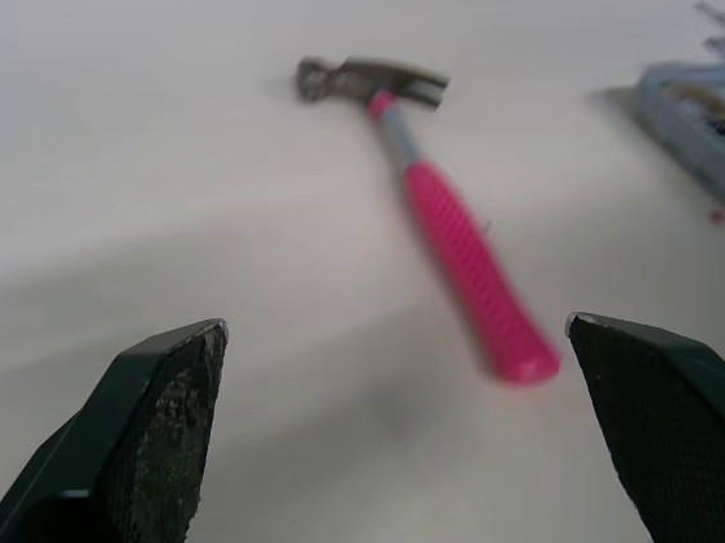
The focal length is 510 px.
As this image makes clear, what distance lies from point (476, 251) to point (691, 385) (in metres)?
0.119

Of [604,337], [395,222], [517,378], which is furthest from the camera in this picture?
[395,222]

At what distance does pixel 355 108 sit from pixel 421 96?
0.036m

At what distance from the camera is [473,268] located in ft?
0.593

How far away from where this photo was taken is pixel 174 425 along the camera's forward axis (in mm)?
73

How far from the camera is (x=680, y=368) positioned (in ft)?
0.233

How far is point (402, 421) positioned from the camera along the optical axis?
0.487 feet

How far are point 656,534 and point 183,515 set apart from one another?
2.78 inches

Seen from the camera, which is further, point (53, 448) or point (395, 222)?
point (395, 222)

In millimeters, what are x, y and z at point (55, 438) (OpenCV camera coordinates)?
(-38, 20, 60)

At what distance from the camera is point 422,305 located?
0.598 feet

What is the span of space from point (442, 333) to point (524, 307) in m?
0.038

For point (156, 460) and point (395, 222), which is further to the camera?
point (395, 222)

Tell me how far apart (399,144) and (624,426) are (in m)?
0.169

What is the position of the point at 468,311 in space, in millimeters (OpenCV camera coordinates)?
(38, 14, 184)

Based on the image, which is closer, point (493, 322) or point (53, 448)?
point (53, 448)

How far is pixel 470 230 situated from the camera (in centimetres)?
19.2

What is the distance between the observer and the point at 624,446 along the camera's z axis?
3.31 inches

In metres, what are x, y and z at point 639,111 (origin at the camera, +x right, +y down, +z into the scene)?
(0.162, -0.094, 0.299)

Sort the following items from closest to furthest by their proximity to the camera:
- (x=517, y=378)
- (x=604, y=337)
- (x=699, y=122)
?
(x=604, y=337)
(x=517, y=378)
(x=699, y=122)

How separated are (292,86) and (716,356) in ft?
0.727

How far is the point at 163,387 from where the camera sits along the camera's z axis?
0.227 ft

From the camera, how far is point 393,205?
211 millimetres
